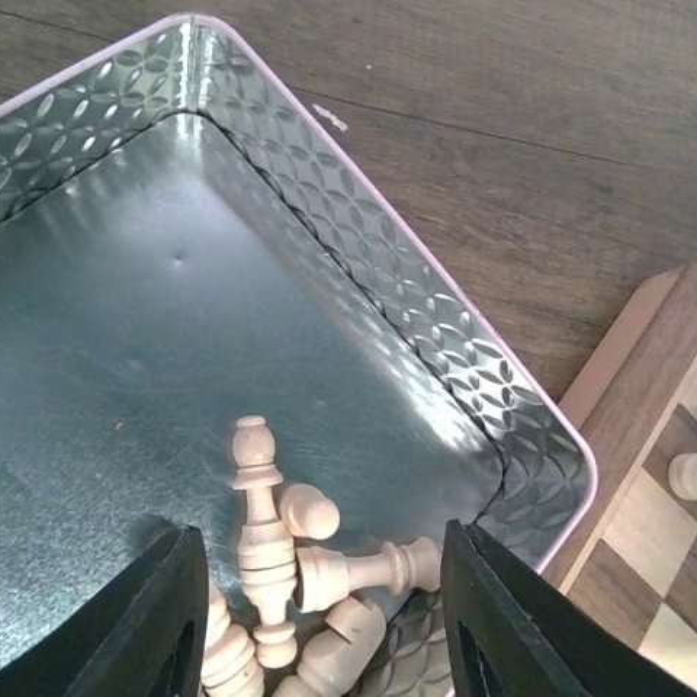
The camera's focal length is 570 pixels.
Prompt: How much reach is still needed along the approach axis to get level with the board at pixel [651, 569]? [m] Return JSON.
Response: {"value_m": 0.065}

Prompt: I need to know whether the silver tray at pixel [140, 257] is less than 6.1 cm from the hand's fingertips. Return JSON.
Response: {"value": false}

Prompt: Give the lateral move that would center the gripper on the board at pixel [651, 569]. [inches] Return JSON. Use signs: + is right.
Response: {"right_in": 4.2}

